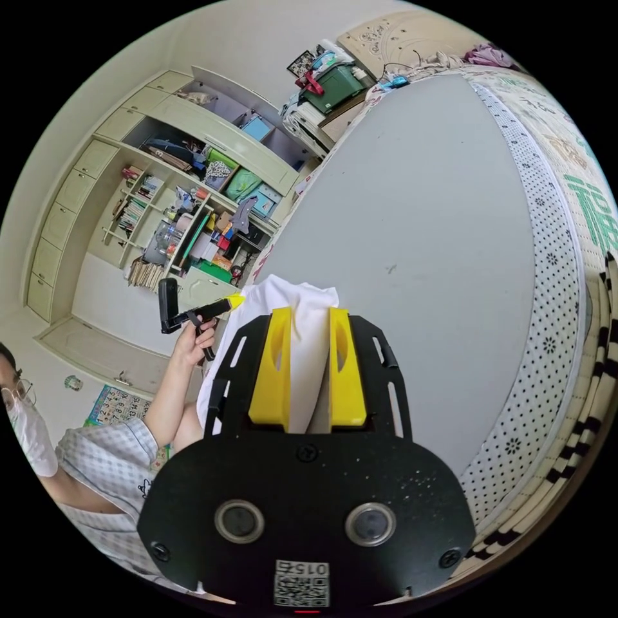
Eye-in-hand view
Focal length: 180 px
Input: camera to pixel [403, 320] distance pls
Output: 0.4 ft
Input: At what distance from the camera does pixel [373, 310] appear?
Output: 0.4 ft
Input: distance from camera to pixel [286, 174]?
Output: 6.3 ft
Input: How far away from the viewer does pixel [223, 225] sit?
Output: 5.9 ft
